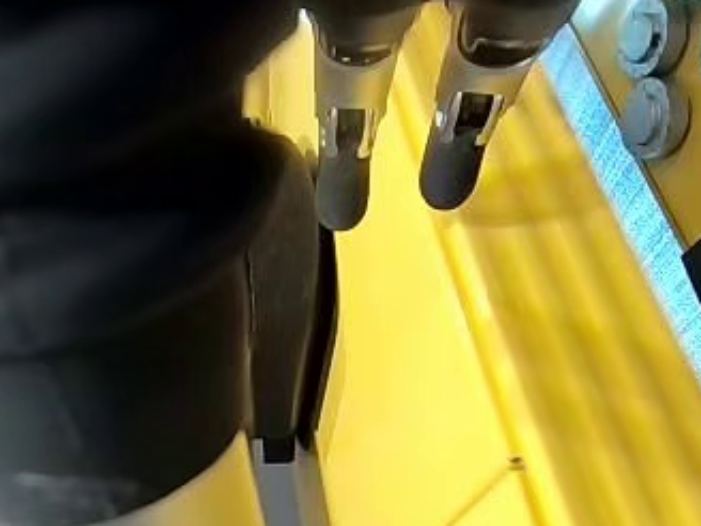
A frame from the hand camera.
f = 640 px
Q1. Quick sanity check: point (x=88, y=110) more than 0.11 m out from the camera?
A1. No

